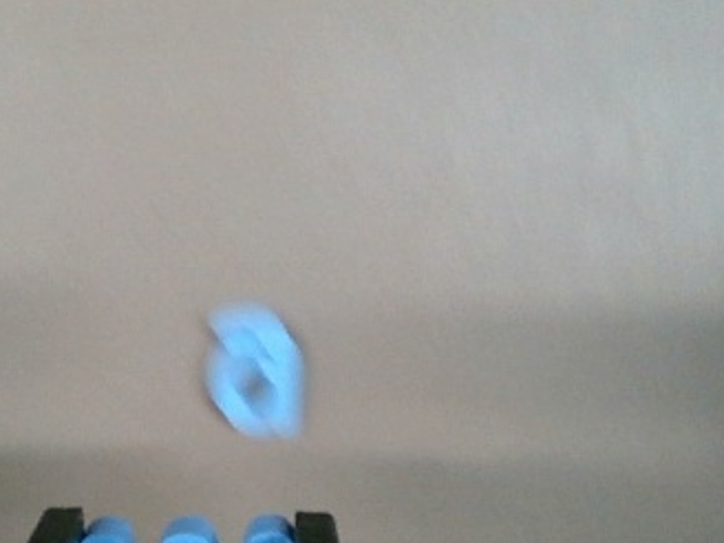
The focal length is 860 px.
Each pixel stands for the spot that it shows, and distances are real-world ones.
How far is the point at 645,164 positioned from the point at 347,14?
0.100 meters

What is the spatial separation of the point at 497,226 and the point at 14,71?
0.483 ft

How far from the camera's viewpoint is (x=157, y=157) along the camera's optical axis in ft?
0.786

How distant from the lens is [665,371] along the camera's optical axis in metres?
0.276

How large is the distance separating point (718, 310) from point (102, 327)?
0.611ft

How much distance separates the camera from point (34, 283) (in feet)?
0.772

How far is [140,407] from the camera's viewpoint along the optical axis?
24.4cm

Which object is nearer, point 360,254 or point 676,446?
point 360,254

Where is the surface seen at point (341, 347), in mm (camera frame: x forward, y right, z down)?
(255, -7, 22)

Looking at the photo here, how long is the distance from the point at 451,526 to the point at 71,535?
0.146 meters

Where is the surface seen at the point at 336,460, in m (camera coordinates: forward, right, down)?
(0.257, -0.008, 0.056)

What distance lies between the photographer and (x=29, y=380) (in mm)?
237

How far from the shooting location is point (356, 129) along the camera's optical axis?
0.251m

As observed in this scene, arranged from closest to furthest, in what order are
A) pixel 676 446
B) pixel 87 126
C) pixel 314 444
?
pixel 87 126
pixel 314 444
pixel 676 446

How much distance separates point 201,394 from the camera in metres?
0.247

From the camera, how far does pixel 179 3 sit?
0.778 ft

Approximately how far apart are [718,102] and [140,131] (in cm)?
17.3

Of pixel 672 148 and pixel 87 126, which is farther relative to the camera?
pixel 672 148

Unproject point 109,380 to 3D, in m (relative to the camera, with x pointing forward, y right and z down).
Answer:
(0.242, -0.073, 0.032)

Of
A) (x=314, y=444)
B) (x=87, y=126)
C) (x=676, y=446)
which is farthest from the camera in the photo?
(x=676, y=446)

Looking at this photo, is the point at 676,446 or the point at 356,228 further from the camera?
the point at 676,446

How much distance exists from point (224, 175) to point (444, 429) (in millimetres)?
101

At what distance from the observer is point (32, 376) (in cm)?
23.7
